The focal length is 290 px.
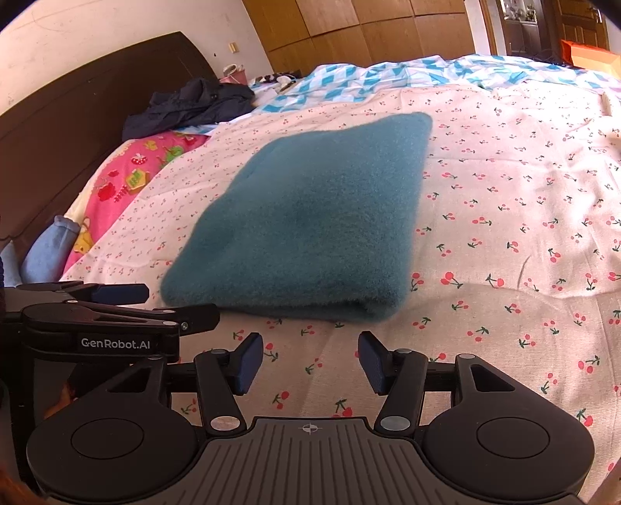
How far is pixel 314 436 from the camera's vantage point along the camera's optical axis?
53 millimetres

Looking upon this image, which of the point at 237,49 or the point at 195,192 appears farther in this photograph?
the point at 237,49

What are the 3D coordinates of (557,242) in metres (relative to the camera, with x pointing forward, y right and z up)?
(0.186, 0.217, 0.024)

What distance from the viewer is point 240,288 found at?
0.677 ft

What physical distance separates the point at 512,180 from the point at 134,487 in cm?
35.6

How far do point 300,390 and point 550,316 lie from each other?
180mm

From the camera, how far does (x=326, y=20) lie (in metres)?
1.57

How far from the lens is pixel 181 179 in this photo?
0.56 metres

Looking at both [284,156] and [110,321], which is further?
[284,156]

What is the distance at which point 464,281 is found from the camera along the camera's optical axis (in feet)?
0.64

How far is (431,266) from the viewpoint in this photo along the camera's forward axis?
8.39 inches

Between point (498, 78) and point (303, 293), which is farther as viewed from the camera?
point (498, 78)

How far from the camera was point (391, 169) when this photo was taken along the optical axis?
8.50 inches

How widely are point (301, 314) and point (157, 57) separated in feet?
4.83

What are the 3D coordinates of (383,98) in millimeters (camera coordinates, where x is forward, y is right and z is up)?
(483, 141, 333)

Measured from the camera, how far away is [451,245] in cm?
21.9

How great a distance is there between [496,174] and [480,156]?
48 mm
